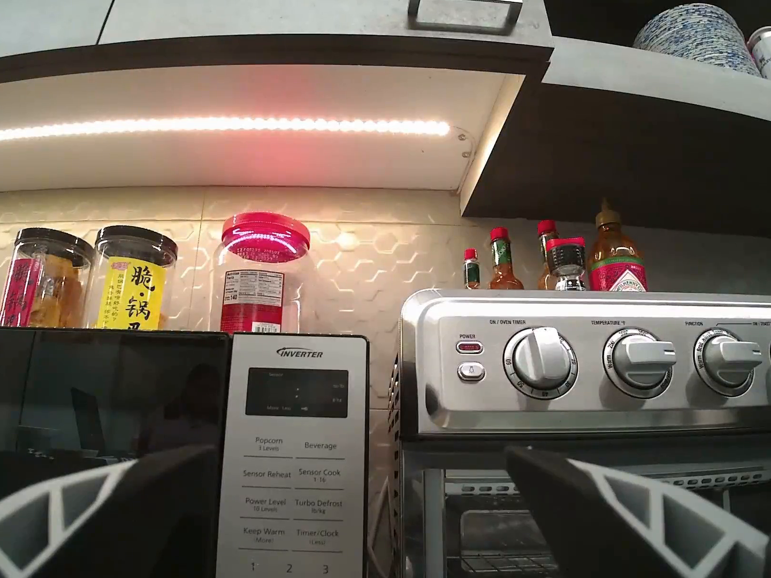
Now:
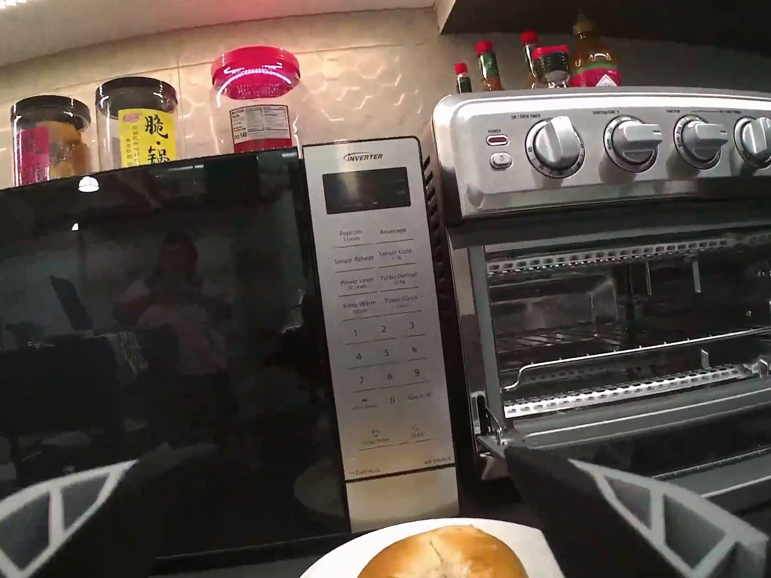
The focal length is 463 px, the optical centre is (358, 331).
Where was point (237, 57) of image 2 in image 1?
[247, 220]
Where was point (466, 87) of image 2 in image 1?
[472, 274]
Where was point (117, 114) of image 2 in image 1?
[108, 260]
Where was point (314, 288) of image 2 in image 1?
[216, 501]
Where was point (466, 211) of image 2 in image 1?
[424, 428]
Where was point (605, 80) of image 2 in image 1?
[627, 276]
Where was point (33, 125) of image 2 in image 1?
[30, 255]
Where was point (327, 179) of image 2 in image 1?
[253, 374]
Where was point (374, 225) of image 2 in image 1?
[299, 436]
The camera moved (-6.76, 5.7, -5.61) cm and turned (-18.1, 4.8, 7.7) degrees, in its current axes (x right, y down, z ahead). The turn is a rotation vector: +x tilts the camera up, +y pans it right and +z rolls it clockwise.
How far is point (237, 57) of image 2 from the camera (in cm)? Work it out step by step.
In image 1: (247, 220)
Lens distortion: too large to triangulate
Estimated depth ≈ 57.0 cm
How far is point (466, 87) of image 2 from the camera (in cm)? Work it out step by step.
In image 1: (472, 274)
Lens distortion: too large to triangulate
Estimated depth ≈ 58.8 cm
